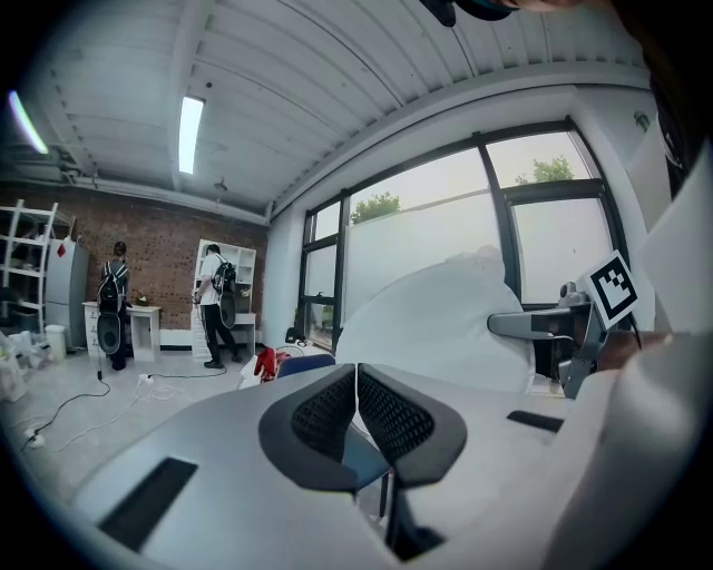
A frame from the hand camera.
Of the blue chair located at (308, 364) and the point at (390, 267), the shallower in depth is the blue chair located at (308, 364).
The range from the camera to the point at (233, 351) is 2.42 m.
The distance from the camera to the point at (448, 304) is 0.22 m.
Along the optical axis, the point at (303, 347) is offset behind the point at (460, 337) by 2.09 m.
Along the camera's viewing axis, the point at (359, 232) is 2.13 m out.
